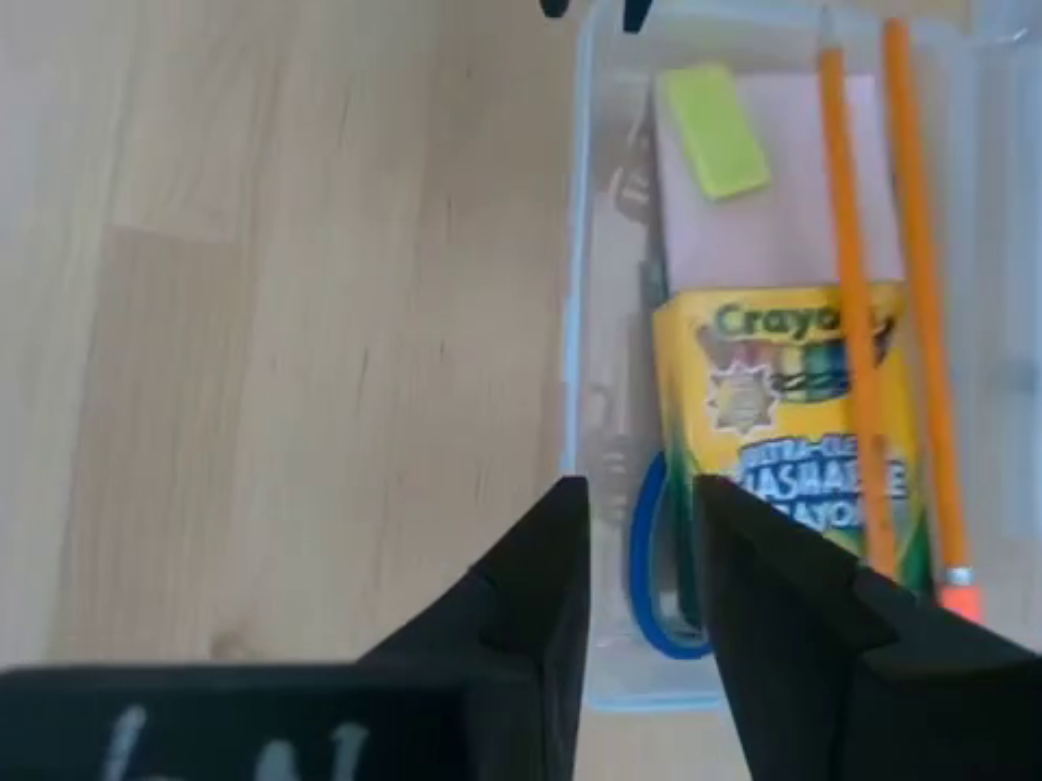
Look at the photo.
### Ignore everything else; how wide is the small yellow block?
Approx. 2.3 centimetres

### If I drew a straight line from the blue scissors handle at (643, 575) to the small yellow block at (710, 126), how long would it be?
Approx. 14.9 centimetres

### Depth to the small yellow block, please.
Approx. 23.3 centimetres

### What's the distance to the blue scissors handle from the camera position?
Approx. 22.6 centimetres

